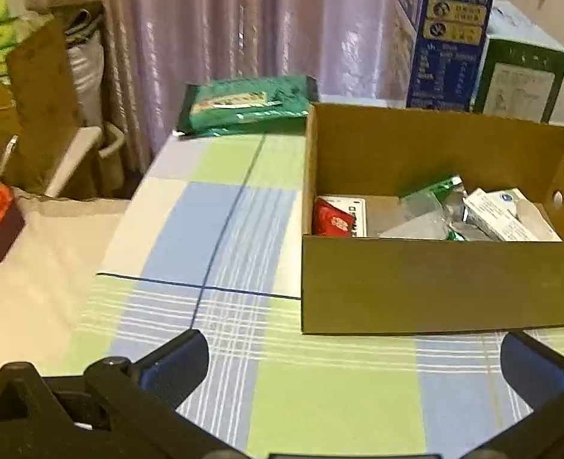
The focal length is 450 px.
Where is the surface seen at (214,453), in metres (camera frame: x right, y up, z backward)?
(-0.012, -0.035, -0.063)

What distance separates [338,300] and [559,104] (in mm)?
770

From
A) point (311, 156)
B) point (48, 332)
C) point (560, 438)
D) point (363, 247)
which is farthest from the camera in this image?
point (48, 332)

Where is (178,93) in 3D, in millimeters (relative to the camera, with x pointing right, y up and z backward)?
(-407, 511, -1626)

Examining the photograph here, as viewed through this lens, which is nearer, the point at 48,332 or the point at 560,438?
the point at 560,438

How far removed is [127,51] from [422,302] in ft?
4.852

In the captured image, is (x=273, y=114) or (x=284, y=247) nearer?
(x=284, y=247)

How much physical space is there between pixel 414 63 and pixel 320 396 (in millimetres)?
413

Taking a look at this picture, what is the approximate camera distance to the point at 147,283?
0.451m

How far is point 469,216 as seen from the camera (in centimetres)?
45.2

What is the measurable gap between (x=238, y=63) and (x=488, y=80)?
44.47 inches

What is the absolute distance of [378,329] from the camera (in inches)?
15.39

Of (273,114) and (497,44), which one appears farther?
(273,114)

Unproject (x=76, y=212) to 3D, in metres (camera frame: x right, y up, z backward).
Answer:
(-0.472, 0.038, -0.941)

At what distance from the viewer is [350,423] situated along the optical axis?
33.8 cm

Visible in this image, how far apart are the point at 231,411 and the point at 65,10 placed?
1.542m

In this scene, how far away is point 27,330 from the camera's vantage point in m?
0.709

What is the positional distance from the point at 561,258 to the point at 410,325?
14.8 centimetres

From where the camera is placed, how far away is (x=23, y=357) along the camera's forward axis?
26.22 inches

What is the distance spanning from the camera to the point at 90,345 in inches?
15.54

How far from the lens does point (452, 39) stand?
0.491 m

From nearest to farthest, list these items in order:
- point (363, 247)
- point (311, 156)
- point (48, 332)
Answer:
1. point (363, 247)
2. point (311, 156)
3. point (48, 332)

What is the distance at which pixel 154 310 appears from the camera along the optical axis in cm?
42.7
